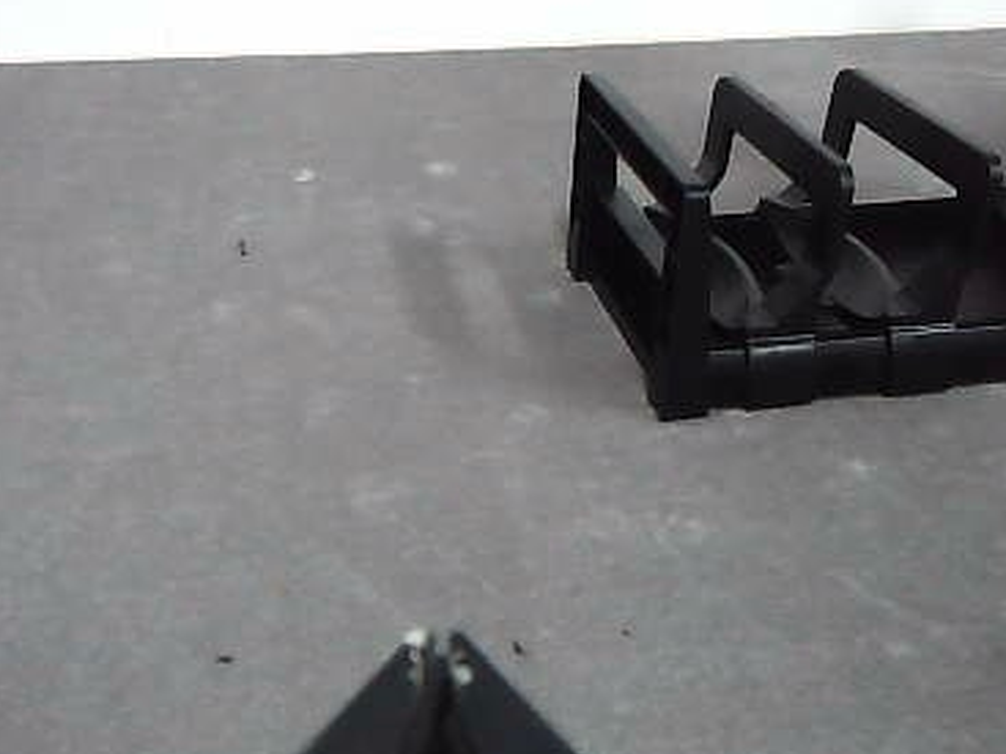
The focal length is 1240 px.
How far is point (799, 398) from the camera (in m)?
0.41
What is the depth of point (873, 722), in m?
0.29
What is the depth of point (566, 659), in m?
0.31
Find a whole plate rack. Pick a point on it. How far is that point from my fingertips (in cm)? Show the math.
Where the fingertips would meet: pixel (436, 675), depth ~ 13.3 cm
Whole plate rack: pixel (804, 297), depth ~ 40.3 cm
Ahead = object depth - fingertip depth = 40.3 - 13.3 = 27.0 cm
Right of the fingertips ~ 11.9 cm
Down from the fingertips ~ -6.8 cm
Total distance = sqrt(ahead**2 + right**2 + down**2) = sqrt(27.0**2 + 11.9**2 + (-6.8)**2) = 30.3 cm
